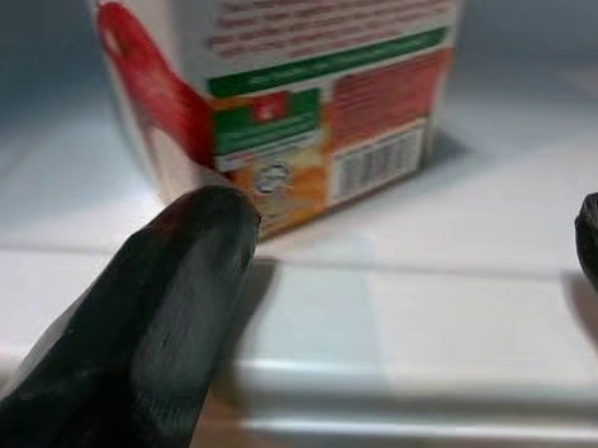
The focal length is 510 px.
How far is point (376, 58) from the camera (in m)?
0.114
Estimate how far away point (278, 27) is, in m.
0.096
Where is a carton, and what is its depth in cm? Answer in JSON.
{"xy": [300, 60], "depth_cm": 10.3}
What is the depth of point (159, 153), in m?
0.120
